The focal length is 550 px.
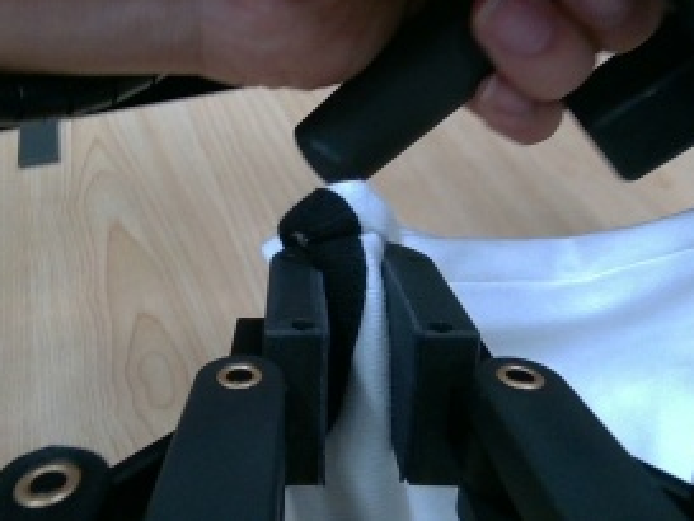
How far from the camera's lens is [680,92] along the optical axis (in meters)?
0.121

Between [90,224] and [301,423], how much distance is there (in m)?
0.217

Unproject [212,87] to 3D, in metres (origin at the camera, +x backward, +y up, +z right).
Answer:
(-0.344, 0.110, -0.086)

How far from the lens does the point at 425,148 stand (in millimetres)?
316

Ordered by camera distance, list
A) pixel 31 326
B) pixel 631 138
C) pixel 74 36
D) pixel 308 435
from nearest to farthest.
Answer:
pixel 308 435 → pixel 74 36 → pixel 631 138 → pixel 31 326

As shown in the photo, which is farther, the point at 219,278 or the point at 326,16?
the point at 219,278

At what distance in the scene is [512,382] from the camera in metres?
0.072

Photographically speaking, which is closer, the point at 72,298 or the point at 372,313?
the point at 372,313

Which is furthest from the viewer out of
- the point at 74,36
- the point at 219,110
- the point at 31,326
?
the point at 219,110

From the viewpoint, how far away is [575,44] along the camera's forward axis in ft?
0.398

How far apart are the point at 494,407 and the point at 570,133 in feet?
1.013

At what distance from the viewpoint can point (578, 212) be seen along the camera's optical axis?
0.291m

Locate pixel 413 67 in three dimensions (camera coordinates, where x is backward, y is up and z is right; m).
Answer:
(-0.132, 0.046, 0.015)

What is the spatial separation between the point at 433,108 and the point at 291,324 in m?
0.082

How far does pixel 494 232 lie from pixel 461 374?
0.208 metres

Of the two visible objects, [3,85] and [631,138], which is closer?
[3,85]

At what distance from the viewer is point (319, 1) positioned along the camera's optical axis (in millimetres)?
112

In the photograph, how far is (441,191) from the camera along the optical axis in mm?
292

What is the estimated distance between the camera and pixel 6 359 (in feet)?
0.667

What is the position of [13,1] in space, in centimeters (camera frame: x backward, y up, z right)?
(-9.6, 4.8, -6.2)

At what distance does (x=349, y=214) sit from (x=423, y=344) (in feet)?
0.124

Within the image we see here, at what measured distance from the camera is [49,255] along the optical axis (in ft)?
0.787

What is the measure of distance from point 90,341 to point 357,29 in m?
0.161
